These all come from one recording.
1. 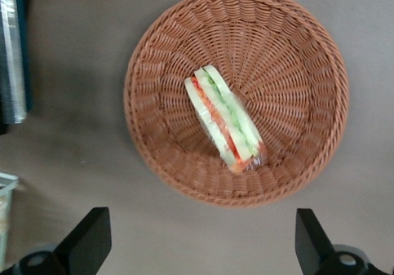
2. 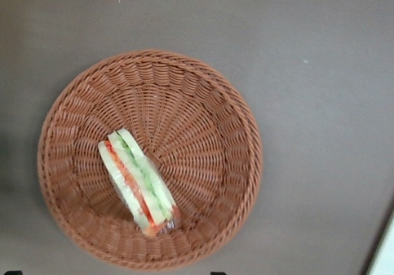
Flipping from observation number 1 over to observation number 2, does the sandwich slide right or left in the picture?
left
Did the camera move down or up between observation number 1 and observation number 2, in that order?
up
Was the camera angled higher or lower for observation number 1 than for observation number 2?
lower
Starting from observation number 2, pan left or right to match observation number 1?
left
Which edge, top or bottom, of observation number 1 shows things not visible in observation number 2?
bottom
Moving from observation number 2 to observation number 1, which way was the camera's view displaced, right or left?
left
